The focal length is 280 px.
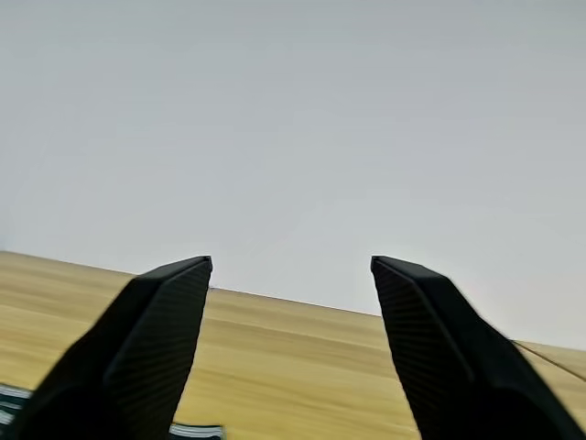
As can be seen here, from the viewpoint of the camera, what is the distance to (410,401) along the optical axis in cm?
7.6

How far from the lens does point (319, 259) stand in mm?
754

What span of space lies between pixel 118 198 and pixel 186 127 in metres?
0.282

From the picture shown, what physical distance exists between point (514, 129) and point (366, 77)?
367mm

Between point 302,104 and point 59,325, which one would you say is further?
point 302,104

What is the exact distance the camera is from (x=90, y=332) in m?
0.059

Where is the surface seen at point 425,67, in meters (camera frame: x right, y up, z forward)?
(0.313, 0.403, 0.660)

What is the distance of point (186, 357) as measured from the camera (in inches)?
3.32

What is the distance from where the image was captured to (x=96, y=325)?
6.0 cm

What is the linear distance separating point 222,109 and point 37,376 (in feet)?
2.142

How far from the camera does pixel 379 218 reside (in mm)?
721

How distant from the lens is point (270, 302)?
71.0 centimetres

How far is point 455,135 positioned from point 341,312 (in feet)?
1.689

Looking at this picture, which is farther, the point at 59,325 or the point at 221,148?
the point at 221,148

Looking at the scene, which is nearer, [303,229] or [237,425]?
[237,425]

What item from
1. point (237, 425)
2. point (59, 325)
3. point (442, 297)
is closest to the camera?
point (442, 297)

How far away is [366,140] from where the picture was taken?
0.700 m

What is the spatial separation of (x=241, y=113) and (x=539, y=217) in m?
0.780

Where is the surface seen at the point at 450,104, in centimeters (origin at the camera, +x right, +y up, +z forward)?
(37.4, 31.6, 66.4)

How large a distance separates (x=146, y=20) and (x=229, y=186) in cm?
47.0

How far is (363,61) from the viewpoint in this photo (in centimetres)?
67.7

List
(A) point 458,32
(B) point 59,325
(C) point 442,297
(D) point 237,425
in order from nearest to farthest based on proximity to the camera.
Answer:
(C) point 442,297
(D) point 237,425
(B) point 59,325
(A) point 458,32

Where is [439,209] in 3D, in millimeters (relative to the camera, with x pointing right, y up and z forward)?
(367, 71, 700)
